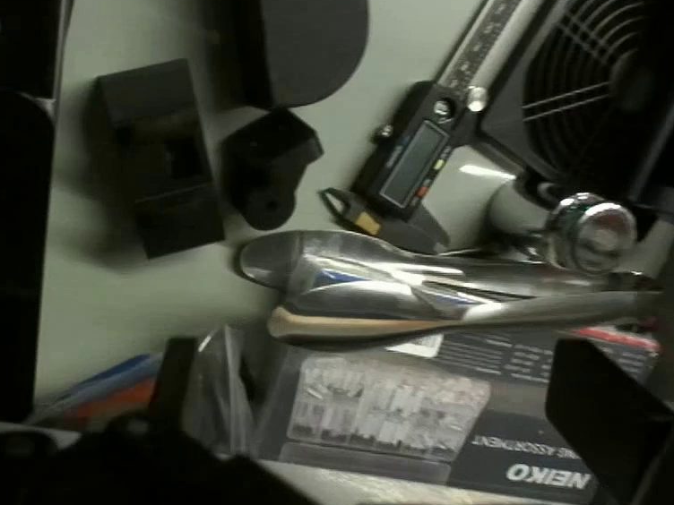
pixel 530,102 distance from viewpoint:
13.2 in
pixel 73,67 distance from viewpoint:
10.4 in
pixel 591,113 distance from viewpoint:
13.7 in
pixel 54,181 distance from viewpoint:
10.8 in
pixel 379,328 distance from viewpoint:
11.6 in
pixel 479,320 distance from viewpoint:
12.3 in
